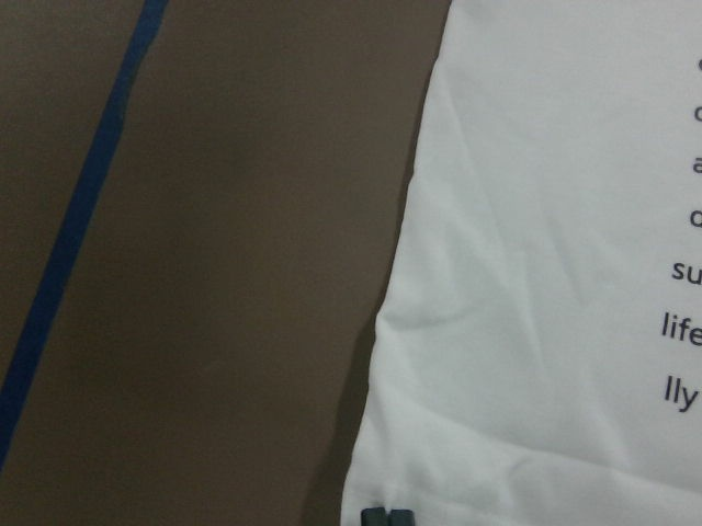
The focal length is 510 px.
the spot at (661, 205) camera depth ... 19.8cm.
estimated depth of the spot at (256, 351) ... 18.5cm.
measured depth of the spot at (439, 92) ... 20.7cm.
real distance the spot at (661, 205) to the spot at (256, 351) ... 16.5cm.
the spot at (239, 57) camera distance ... 21.0cm.
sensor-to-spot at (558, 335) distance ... 18.7cm.
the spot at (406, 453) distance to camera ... 17.6cm.
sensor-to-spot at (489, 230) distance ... 19.5cm.
